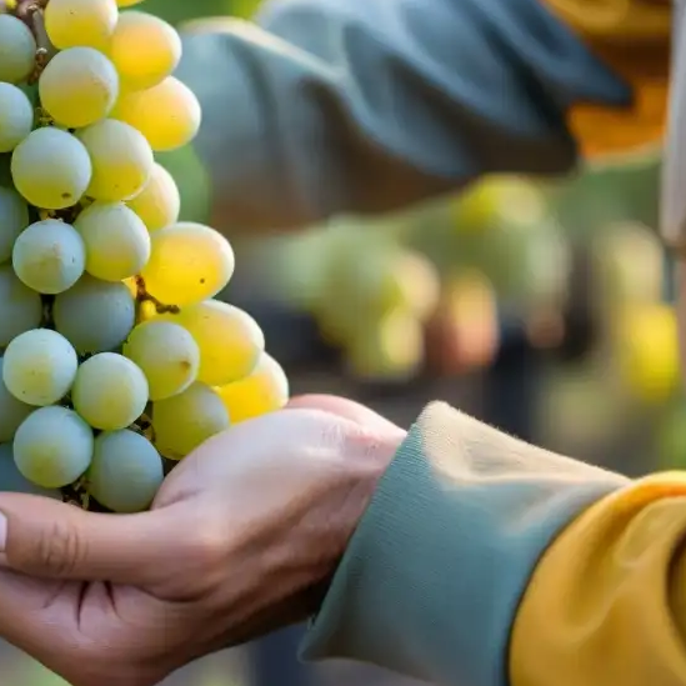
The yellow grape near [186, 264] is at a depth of 50.4cm.
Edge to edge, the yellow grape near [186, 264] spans 1.8cm.
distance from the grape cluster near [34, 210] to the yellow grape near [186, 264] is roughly 3.7cm
